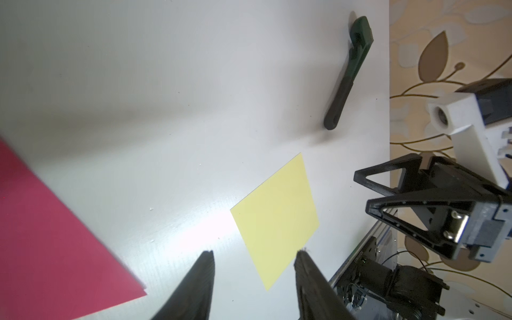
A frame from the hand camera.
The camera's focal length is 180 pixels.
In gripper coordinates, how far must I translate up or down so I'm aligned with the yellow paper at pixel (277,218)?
Down by 10.6 centimeters

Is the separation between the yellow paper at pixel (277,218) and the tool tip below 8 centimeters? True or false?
False

